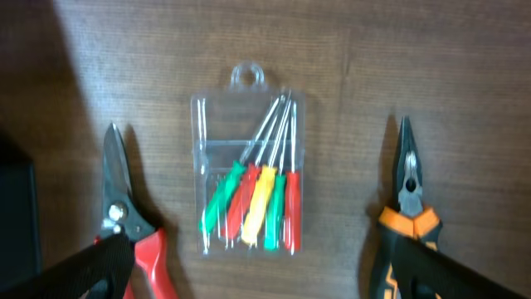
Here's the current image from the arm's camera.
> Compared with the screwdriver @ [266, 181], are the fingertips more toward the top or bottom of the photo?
Bottom.
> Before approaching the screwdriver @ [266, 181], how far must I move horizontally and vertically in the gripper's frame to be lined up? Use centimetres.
right 0.2 / down 2.2
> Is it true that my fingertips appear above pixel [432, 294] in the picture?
Yes.
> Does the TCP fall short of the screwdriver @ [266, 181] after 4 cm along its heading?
Yes.
